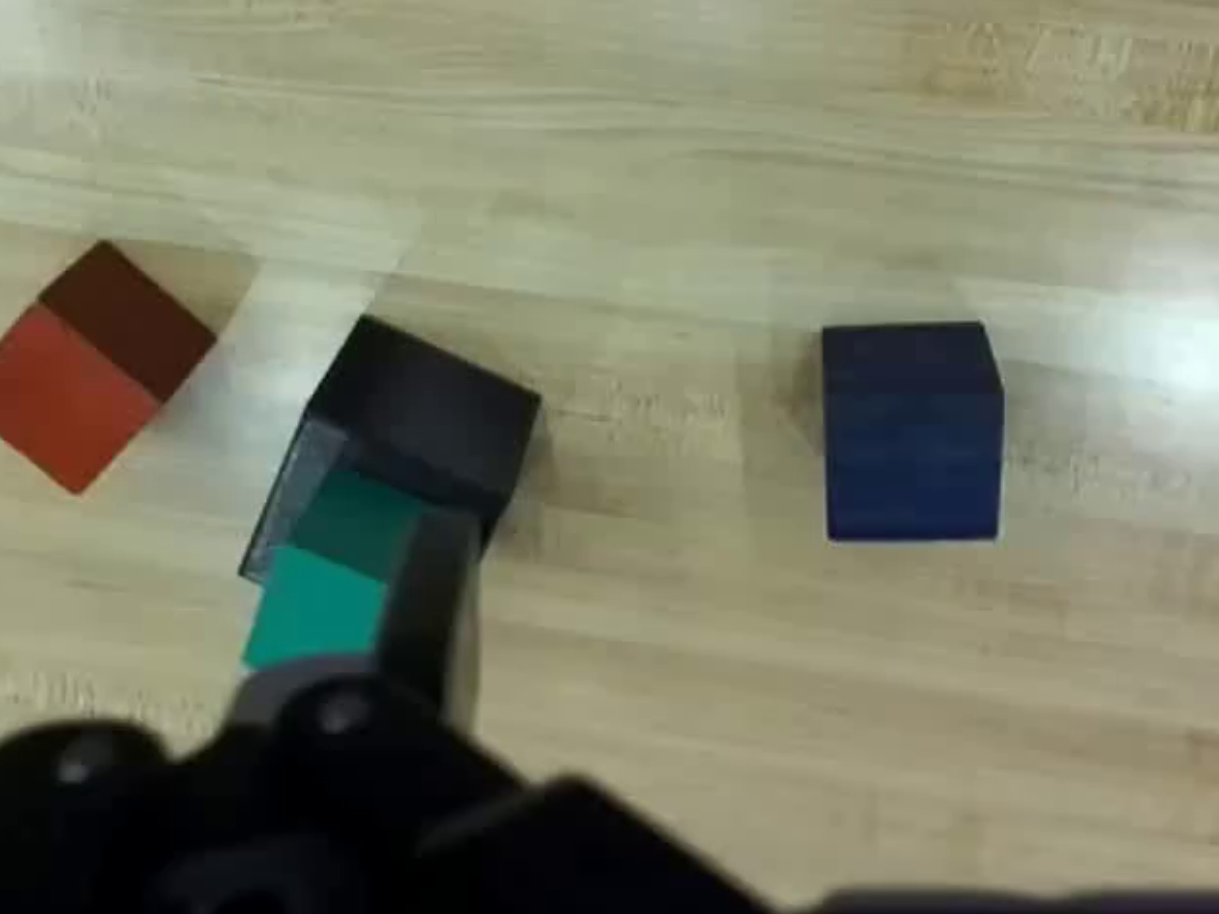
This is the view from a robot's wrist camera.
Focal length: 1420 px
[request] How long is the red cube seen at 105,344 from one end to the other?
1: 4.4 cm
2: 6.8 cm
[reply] 2
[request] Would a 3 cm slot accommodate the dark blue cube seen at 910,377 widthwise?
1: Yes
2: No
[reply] 2
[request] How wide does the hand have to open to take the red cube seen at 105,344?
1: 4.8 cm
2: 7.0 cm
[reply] 1
